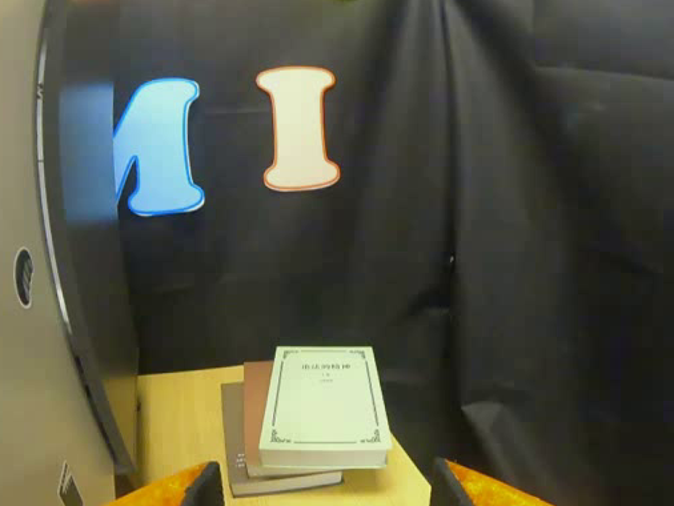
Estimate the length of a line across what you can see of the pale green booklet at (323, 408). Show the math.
Actual size ≈ 16.2 cm
Edges: (265, 408), (384, 408)
Apparent size = 384 - 265 = 119 px
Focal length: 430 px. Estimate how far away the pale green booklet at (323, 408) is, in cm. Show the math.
Depth = focal length * actual size / apparent size = 430 * 16.2 / 119 = 58.5 cm
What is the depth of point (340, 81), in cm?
80.9
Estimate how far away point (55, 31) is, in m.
0.22
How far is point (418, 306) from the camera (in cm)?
92.2
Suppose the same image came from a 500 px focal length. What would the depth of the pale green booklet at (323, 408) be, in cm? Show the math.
Depth = focal length * actual size / apparent size = 500 * 16.2 / 119 = 68.1 cm
